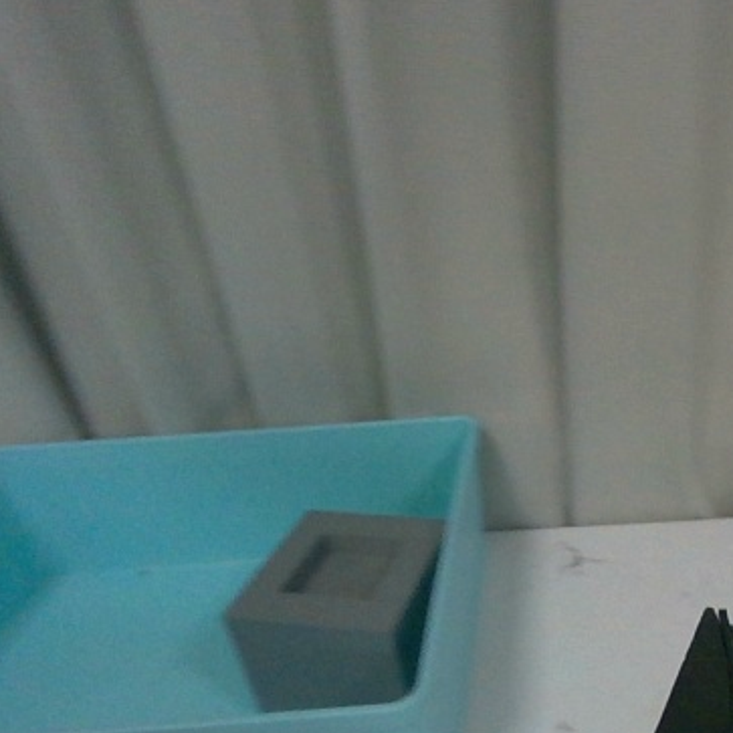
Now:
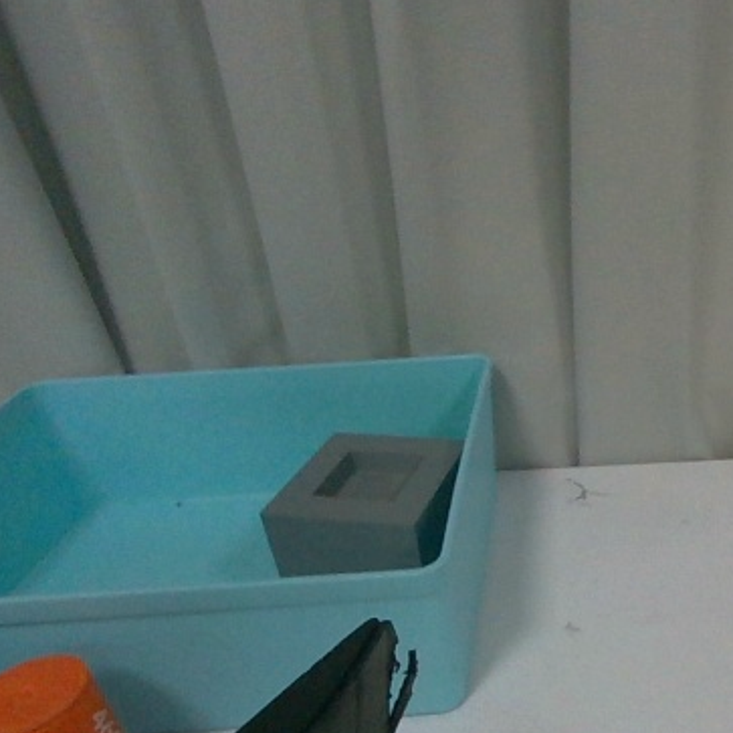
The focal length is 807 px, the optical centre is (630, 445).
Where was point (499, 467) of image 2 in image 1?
[487, 533]
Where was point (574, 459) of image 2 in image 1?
[567, 518]
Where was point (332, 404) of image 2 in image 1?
[305, 469]
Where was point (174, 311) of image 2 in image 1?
[130, 375]
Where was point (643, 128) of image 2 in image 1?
[640, 179]
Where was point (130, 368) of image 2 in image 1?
[85, 427]
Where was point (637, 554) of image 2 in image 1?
[635, 634]
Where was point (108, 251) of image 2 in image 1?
[55, 309]
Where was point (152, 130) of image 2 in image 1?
[96, 184]
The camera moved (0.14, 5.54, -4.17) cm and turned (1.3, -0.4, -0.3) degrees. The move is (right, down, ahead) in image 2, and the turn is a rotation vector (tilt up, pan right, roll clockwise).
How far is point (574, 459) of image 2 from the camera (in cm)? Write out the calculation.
Same point in image 1: (567, 518)
Lens distortion: small
With the camera's turn undone = (567, 518) rotated by (-1.3, 0.4, 0.3) degrees = (572, 536)
Shift in y = 536 - 459 = 77 px
Pixels from centre = 536 - 445 = 91 px
Depth = (focal length × move down - pixels from centre × move ahead) / shift = (807 × 5.54 - 91 × (-4.17)) / 77 = (4470.78 - (-379.47)) / 77 = 4850.25 / 77 = 63.0 cm
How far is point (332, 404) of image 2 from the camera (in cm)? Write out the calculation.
Same point in image 1: (305, 469)
Lens distortion: small
With the camera's turn undone = (305, 469) rotated by (-1.3, 0.4, 0.3) degrees = (311, 486)
Shift in y = 486 - 404 = 82 px
Pixels from centre = 486 - 445 = 41 px
Depth = (focal length × move down - pixels from centre × move ahead) / shift = (807 × 5.54 - 41 × (-4.17)) / 82 = (4470.78 - (-170.97)) / 82 = 4641.75 / 82 = 56.6 cm
